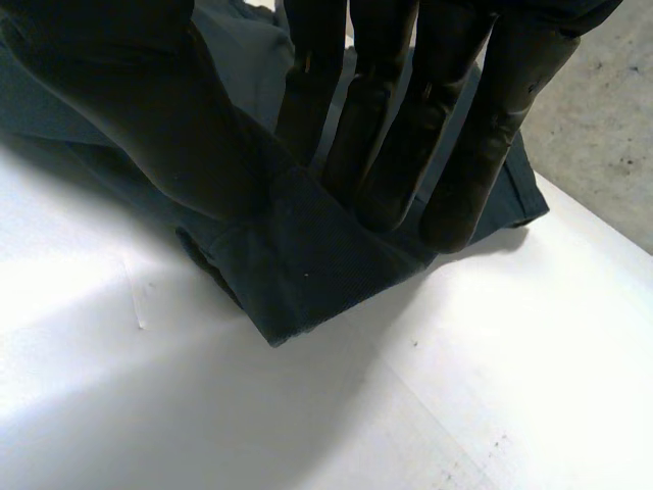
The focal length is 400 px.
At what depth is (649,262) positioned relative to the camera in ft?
1.650

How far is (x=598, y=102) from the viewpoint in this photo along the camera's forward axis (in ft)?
1.780

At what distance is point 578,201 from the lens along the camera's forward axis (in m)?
0.579

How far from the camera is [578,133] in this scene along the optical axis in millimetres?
565

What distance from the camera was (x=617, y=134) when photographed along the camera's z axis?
0.536 metres

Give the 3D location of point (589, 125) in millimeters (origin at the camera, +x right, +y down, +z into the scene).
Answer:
(371, -162, 554)

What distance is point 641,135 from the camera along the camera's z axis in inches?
20.51

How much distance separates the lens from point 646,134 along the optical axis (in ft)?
1.698

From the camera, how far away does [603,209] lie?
0.563 meters

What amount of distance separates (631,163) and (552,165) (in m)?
0.094

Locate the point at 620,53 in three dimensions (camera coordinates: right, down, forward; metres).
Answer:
(0.388, -0.245, 0.518)

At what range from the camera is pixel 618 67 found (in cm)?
52.2

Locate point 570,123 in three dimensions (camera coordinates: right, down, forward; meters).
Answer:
(0.354, -0.169, 0.568)
